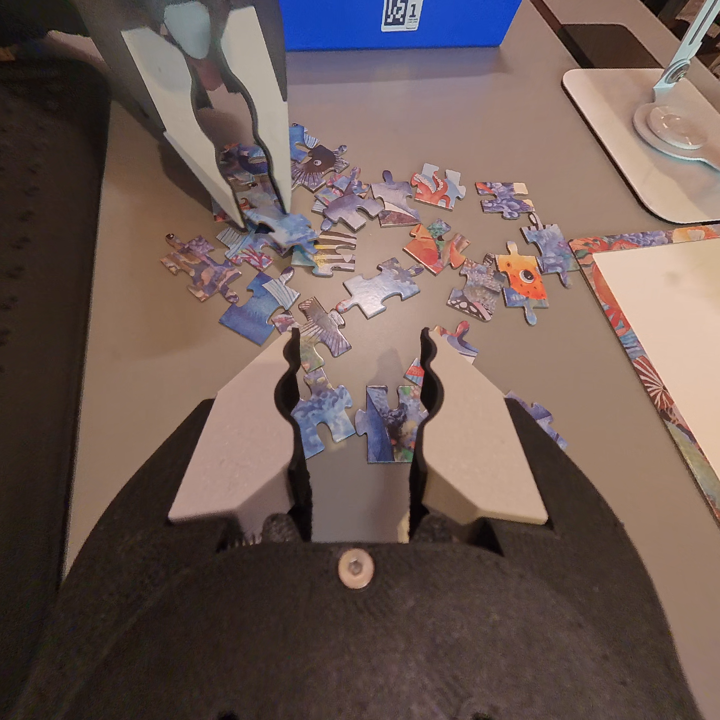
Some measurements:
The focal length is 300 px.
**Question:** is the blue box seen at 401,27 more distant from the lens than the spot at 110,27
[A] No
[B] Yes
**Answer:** B

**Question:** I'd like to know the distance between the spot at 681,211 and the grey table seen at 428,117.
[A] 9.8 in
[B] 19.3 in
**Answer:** A

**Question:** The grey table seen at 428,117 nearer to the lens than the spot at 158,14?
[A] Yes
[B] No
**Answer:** B

